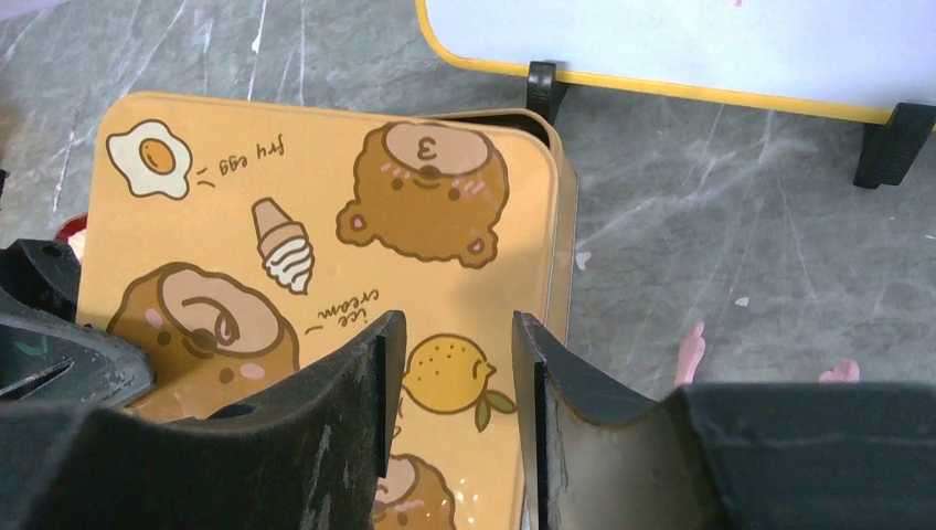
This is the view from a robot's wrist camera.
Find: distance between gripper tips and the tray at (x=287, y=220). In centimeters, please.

8.1

